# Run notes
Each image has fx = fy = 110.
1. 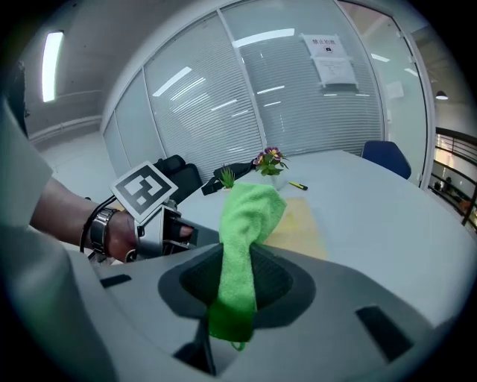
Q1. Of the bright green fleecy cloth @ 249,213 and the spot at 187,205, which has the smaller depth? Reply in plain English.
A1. The bright green fleecy cloth @ 249,213, by the look of it.

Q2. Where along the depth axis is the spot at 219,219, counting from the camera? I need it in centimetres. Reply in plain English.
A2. That's 33.5cm.

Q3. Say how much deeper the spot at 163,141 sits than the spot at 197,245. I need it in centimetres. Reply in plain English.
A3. Close to 98.1cm.

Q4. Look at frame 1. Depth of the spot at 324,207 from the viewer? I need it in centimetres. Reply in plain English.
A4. Roughly 23.8cm from the viewpoint.

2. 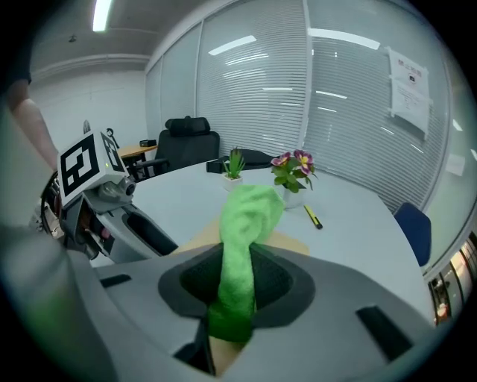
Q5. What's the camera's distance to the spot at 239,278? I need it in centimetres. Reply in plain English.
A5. It's roughly 9.2cm from the lens.

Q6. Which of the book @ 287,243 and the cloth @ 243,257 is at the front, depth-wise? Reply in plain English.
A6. The cloth is the nearer one.

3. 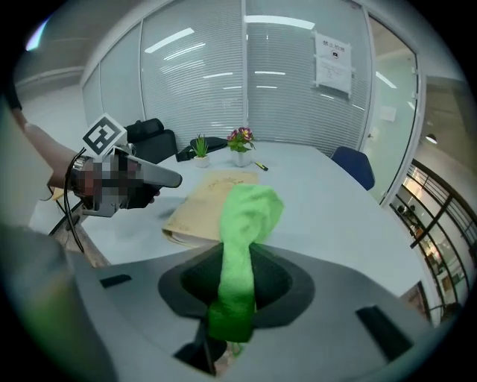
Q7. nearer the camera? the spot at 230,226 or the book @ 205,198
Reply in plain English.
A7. Closer: the spot at 230,226

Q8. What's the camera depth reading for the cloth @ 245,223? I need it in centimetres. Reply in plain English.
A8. The cloth @ 245,223 sits about 10.7cm away.

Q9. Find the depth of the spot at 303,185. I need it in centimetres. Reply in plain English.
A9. 32.8cm or so.

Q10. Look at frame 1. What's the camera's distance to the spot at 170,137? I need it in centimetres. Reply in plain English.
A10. The camera is 105.6cm from the spot at 170,137.

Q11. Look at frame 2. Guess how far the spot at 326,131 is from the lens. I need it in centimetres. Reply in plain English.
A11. Its depth is about 53.8cm.

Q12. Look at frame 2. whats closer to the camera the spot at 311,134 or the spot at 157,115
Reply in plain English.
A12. The spot at 311,134 sits closer.

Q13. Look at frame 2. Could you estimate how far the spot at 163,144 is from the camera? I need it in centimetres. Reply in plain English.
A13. Close to 89.6cm.

